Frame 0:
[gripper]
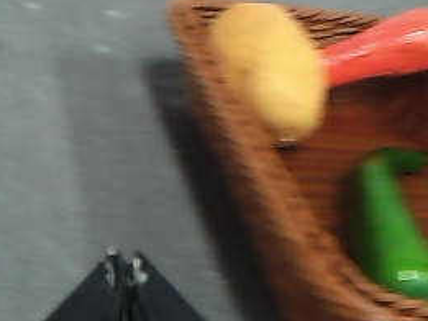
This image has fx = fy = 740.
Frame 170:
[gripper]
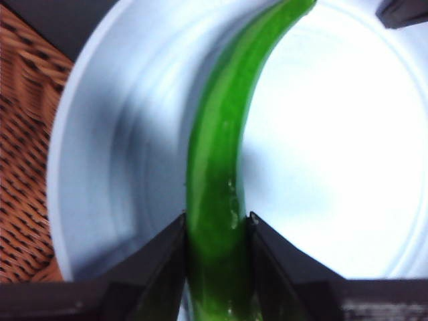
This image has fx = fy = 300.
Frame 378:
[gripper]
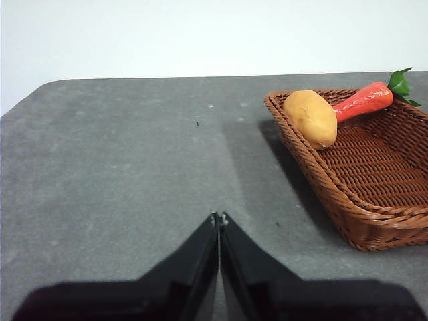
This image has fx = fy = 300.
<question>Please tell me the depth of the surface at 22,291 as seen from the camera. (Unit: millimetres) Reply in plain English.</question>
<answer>The distance between the lens and the surface at 22,291 is 239 mm.</answer>
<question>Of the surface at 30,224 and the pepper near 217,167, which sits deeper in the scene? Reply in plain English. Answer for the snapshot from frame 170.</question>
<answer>When the surface at 30,224 and the pepper near 217,167 are compared by camera distance, the farther is the surface at 30,224.</answer>
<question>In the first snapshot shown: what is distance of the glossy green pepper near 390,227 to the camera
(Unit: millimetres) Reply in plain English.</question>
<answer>The distance from the camera to the glossy green pepper near 390,227 is 339 mm.</answer>
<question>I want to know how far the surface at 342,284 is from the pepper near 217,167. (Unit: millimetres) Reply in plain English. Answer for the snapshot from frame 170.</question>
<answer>The straight-line distance between the surface at 342,284 and the pepper near 217,167 is 64 mm.</answer>
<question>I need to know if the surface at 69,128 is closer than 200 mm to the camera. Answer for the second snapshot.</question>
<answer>yes</answer>
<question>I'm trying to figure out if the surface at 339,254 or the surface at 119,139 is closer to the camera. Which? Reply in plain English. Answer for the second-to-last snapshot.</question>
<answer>Of the surface at 339,254 and the surface at 119,139, the one in front from the camera's view is the surface at 119,139.</answer>
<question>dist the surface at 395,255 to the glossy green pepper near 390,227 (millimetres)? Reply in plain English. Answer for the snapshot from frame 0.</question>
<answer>The surface at 395,255 and the glossy green pepper near 390,227 sit about 19 mm from each other.</answer>
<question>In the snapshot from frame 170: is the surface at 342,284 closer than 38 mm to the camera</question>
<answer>no</answer>
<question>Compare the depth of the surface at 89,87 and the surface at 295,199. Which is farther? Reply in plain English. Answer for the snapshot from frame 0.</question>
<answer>Of the two, the surface at 89,87 and the surface at 295,199, the farther is the surface at 89,87.</answer>
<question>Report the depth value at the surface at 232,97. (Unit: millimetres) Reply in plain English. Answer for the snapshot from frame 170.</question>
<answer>In camera coordinates, the surface at 232,97 has a depth of 127 mm.</answer>
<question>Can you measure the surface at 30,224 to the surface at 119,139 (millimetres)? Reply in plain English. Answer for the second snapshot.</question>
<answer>Taking depth into account, the surface at 30,224 and the surface at 119,139 are 100 mm apart.</answer>
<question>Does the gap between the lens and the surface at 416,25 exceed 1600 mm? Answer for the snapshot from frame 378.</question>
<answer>no</answer>
